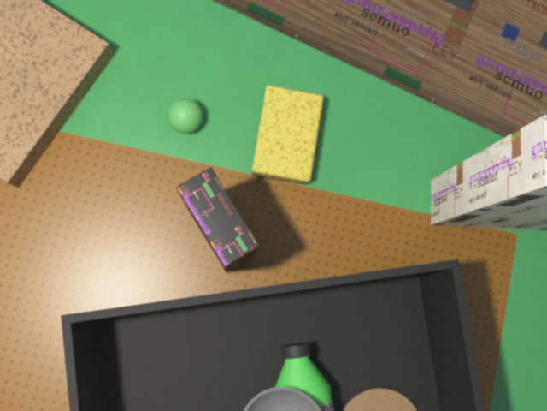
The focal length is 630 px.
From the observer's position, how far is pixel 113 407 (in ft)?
2.258

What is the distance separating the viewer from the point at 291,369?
66.1cm

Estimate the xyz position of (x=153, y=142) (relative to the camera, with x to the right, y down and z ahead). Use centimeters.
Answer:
(-13.8, -7.2, 73.3)

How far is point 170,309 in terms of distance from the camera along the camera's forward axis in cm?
70.6

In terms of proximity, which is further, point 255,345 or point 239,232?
point 255,345

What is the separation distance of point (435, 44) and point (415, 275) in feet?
3.409

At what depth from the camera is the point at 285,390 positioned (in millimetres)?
629

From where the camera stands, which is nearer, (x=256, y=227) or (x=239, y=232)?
(x=239, y=232)

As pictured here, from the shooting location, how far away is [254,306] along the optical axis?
0.712 m

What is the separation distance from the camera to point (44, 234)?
711mm

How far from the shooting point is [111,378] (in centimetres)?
69.2

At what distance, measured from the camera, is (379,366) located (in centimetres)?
71.2

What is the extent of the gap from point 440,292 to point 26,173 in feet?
1.539

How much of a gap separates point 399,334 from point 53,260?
396 mm

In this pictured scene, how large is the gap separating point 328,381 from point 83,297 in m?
0.287

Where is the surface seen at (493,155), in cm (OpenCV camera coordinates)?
(19.9, -4.5, 56.6)

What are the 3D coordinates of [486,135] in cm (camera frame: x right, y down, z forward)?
(25.9, -8.5, 76.1)

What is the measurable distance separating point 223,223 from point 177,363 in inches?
8.33

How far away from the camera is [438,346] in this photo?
0.686 meters

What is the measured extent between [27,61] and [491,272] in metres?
0.576
